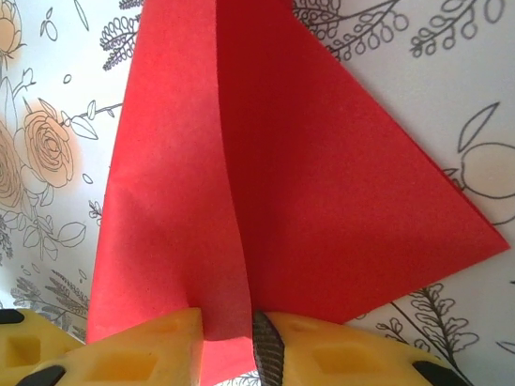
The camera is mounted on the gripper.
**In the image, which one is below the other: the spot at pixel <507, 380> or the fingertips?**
The spot at pixel <507, 380> appears below the fingertips in the image.

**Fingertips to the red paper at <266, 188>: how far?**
My estimate: 40 mm.

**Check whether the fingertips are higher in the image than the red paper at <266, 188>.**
No.

